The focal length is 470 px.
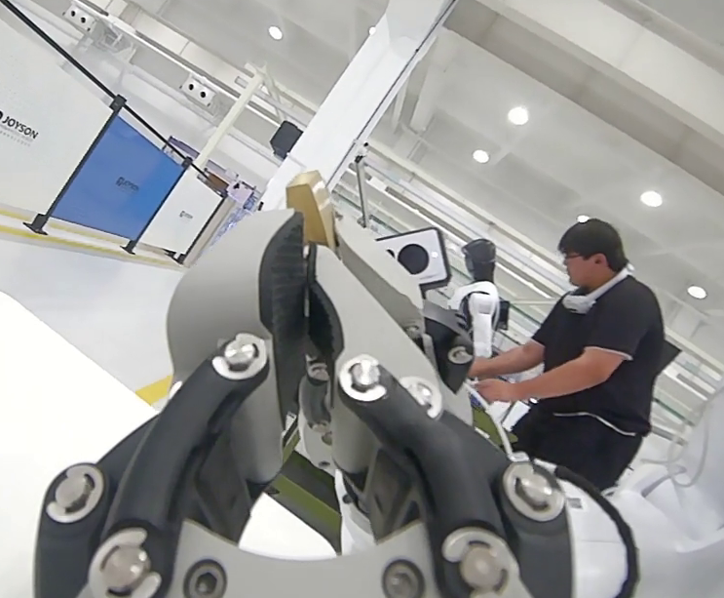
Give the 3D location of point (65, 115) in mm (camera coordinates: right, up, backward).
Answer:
(-1892, 1164, -2704)

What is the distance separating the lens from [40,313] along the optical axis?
2043 millimetres

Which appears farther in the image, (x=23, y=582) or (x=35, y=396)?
(x=35, y=396)

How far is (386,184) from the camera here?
7.590 metres

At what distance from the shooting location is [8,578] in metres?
0.290

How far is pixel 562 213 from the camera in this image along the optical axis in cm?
804.9

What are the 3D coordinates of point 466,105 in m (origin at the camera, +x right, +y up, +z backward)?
(1.665, 3.059, -7.293)

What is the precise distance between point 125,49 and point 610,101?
7.374 metres

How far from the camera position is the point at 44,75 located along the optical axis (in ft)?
7.808

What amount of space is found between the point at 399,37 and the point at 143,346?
557.9cm

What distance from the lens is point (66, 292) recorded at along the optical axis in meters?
2.461

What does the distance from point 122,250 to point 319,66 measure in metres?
4.979

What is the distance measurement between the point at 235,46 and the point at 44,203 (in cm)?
533.3

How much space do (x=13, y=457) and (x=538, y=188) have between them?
8.498 m

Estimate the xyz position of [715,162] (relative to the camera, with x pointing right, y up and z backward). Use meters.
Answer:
(5.329, 2.041, -7.084)

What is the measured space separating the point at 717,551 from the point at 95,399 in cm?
63.8

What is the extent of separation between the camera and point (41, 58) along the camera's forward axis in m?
2.290

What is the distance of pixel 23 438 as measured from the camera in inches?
16.30

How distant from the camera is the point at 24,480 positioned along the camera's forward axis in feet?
1.217
